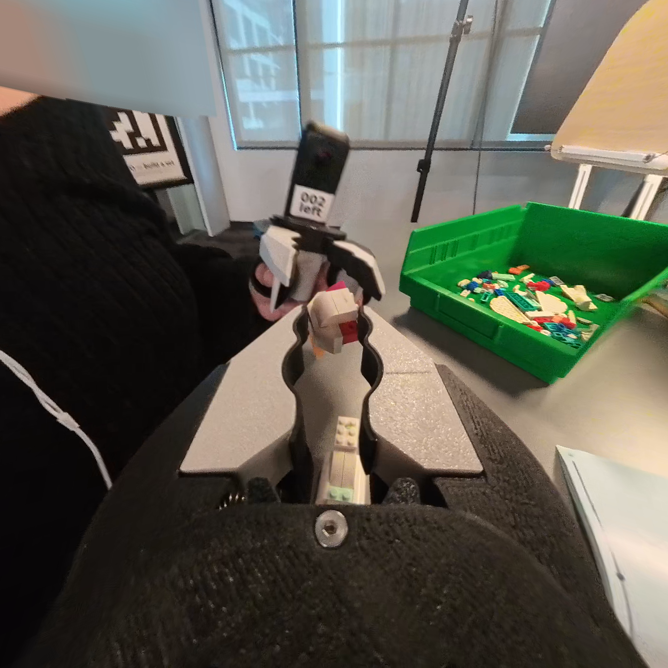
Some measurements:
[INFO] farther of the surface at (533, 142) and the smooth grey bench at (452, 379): The surface at (533, 142).
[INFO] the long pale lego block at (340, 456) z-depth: 19.3 cm.
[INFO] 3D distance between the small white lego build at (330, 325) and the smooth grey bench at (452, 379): 6.9 cm.
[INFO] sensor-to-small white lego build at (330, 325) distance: 14.3 cm.
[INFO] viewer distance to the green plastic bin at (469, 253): 42.3 cm.
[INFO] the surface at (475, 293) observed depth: 41.9 cm.
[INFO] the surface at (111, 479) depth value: 18.0 cm.
